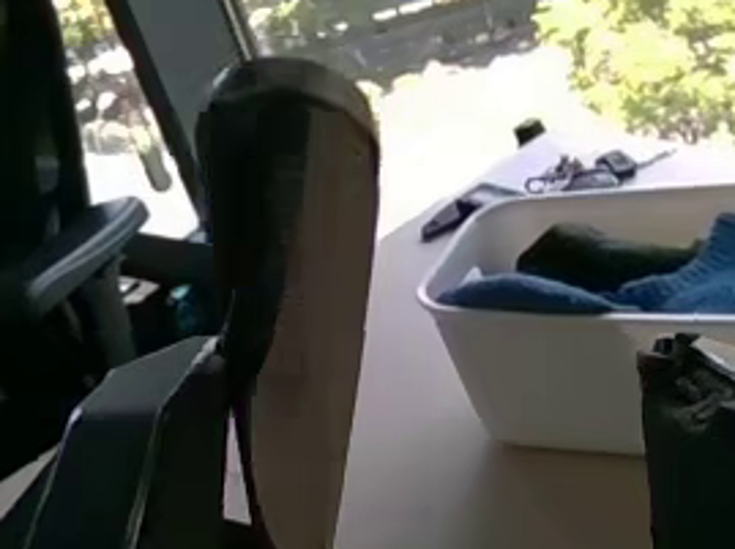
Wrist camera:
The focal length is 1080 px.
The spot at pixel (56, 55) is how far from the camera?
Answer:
106.2 centimetres
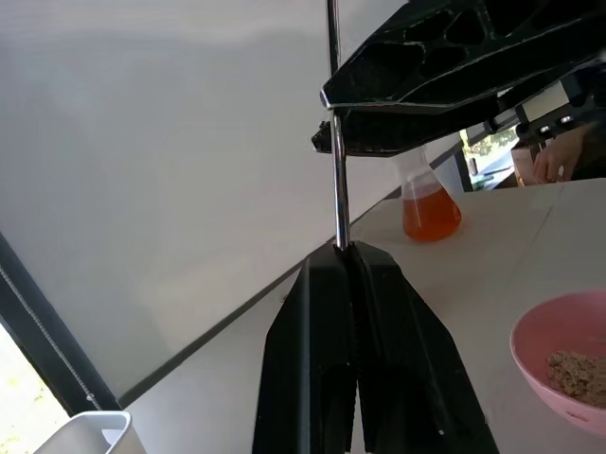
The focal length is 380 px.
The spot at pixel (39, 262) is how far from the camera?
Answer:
60.8 centimetres
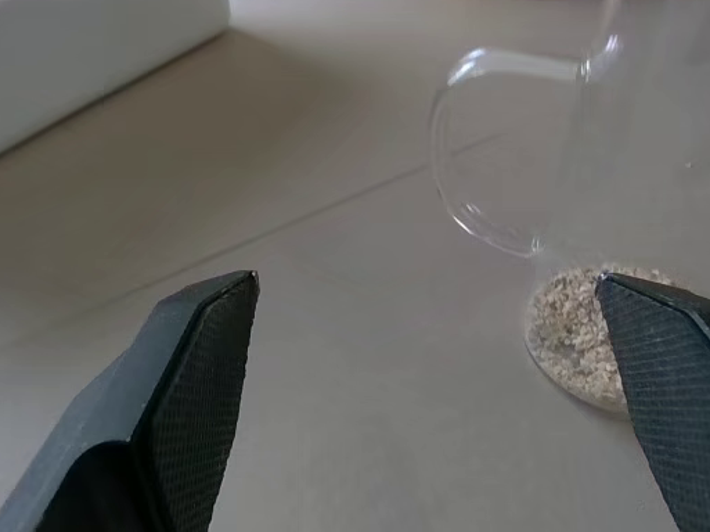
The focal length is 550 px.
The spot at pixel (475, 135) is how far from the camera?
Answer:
26.0 centimetres
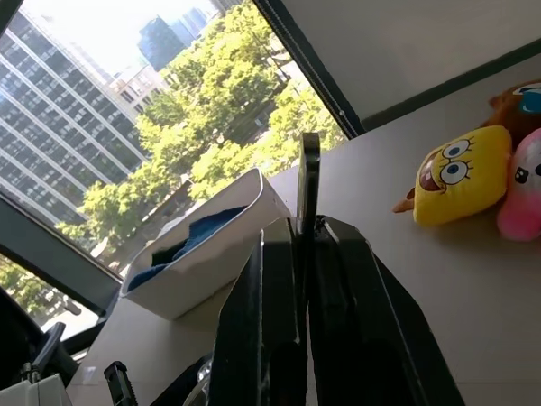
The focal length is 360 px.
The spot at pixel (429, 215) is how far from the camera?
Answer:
34.0 centimetres
